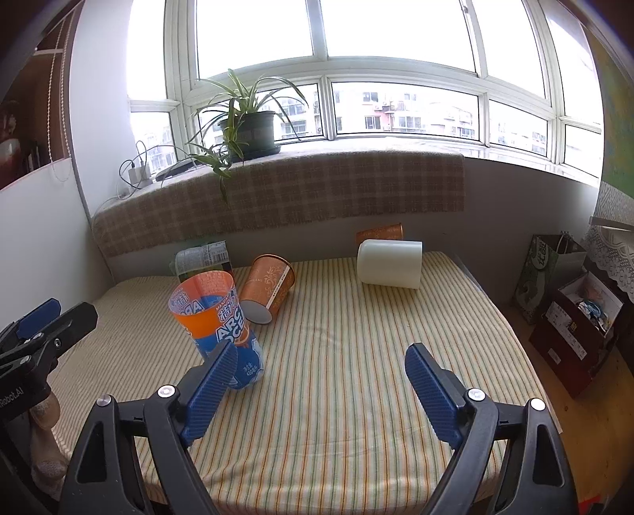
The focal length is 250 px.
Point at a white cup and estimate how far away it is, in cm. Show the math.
Location: (384, 262)
Edge pixels: (357, 260), (421, 265)
Apparent size = sqrt((421 - 357)^2 + (265 - 260)^2) = 64 px
True size ≈ 9.6 cm
Distance from the camera = focal length * true size / apparent size = 250 * 9.6 / 64 = 37.5 cm
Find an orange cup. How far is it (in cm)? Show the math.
Location: (272, 276)
Edge pixels: (247, 279), (283, 299)
Apparent size = sqrt((283 - 247)^2 + (299 - 279)^2) = 41 px
True size ≈ 5.9 cm
Distance from the camera = focal length * true size / apparent size = 250 * 5.9 / 41 = 36.0 cm
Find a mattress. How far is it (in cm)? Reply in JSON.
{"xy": [333, 430], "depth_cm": 20.3}
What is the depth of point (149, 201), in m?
0.439
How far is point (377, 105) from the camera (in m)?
0.980
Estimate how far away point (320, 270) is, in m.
0.445
